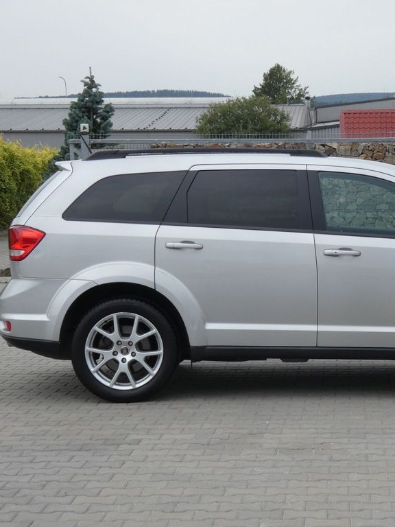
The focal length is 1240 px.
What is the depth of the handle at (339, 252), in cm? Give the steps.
Opposite edges: (323, 252), (360, 252)
True span ≈ 24.8 cm
Apparent span = 360 − 323 = 37 px
Depth = focal length × true span ÷ apparent span = 1240 × 24.8 ÷ 37 = 831.1 cm
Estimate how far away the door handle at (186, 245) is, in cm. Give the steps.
Opposite edges: (164, 245), (203, 245)
True span ≈ 25.2 cm
Apparent span = 203 − 164 = 39 px
Depth = focal length × true span ÷ apparent span = 1240 × 25.2 ÷ 39 = 801.2 cm
